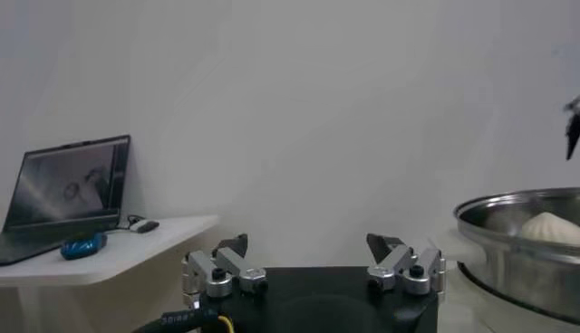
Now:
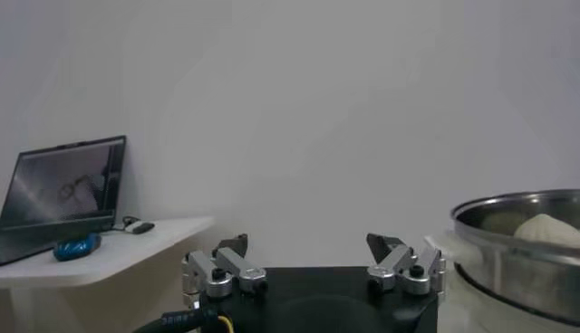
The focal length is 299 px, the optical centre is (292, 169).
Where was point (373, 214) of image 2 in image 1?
[376, 213]
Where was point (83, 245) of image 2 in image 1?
[90, 244]
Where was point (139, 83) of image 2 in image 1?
[142, 83]
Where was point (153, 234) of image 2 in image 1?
[157, 234]
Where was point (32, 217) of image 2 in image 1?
[38, 216]
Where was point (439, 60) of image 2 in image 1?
[443, 58]
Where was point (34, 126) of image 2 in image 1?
[40, 126]
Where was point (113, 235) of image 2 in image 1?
[118, 234]
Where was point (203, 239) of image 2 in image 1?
[205, 238]
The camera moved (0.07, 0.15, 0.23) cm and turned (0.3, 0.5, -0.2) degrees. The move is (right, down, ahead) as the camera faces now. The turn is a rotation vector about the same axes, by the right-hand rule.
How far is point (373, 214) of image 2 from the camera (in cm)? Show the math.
In image 1: (376, 213)
Lens distortion: small
With the camera's turn undone = (376, 213) rotated by (-0.3, -0.5, 0.2) degrees = (373, 215)
Shift in y = 215 - 214 = 1 px, too small to triangulate
Depth by eye ≈ 66.5 cm
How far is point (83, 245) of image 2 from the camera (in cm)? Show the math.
In image 1: (90, 244)
Lens distortion: small
With the camera's turn undone = (90, 244) rotated by (-0.3, -0.5, 0.2) degrees = (86, 245)
Shift in x = 86 - 83 = 3 px, too small to triangulate
Depth by eye ≈ 47.0 cm
